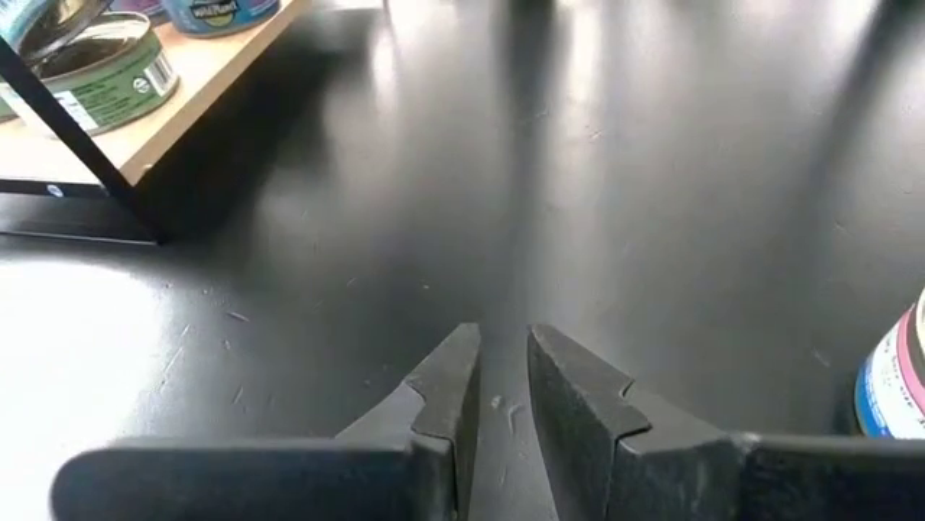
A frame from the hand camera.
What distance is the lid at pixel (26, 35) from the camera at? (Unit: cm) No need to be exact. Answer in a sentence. The lid at pixel (26, 35) sits 22cm from the camera.
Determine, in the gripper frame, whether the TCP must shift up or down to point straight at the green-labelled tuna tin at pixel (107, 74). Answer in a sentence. In the gripper frame, the vertical direction toward the green-labelled tuna tin at pixel (107, 74) is up.
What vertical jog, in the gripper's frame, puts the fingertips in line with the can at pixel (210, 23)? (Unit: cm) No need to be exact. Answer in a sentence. The gripper's vertical error to the can at pixel (210, 23), expressed in its own frame, is 10cm up.
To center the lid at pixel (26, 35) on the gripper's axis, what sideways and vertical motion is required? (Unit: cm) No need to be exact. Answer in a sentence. The sideways and vertical offset from the gripper's axis to the lid at pixel (26, 35) is 22cm left and 8cm up.
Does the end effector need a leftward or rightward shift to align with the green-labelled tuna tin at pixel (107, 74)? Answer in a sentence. From the hand's current position, the green-labelled tuna tin at pixel (107, 74) is to the left.
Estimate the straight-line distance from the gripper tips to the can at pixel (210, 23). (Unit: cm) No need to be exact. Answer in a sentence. Measured at the fingertips, my distance to the can at pixel (210, 23) is 33cm.
